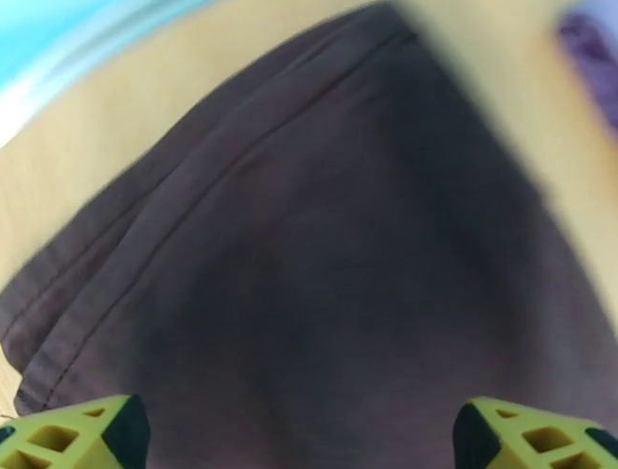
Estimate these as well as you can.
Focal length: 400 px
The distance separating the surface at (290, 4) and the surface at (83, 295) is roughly 0.14 m.
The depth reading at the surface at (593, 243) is 0.15 m.
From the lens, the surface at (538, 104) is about 0.15 m away.
